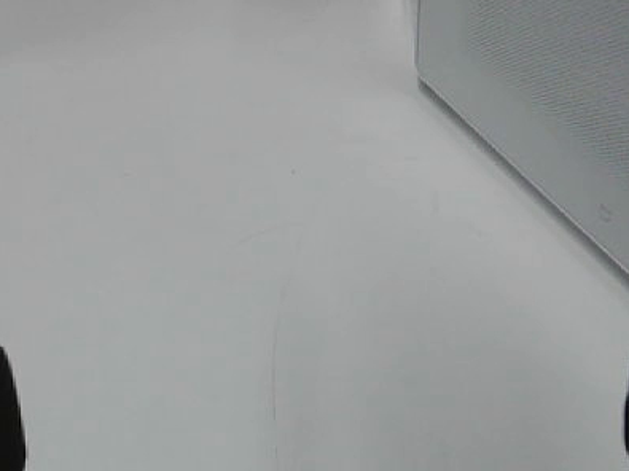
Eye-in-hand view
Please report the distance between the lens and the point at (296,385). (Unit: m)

0.409 meters

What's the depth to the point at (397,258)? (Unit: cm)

45.7 centimeters

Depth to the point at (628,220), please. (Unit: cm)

41.3 centimeters

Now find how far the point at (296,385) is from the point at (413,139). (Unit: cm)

19.5 centimeters

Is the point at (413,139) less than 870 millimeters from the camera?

yep

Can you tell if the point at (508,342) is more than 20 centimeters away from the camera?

yep

